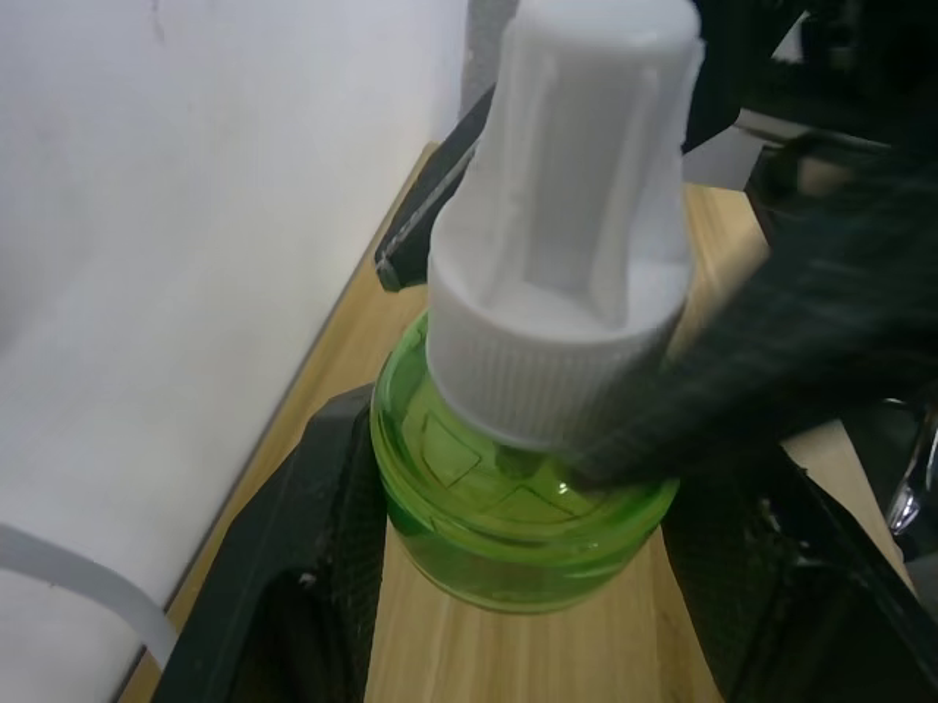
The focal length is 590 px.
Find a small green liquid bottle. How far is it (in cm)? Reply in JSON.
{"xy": [490, 520], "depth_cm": 6.7}
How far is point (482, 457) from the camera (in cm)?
6.7
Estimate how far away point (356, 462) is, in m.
0.068
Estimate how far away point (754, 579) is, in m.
0.062
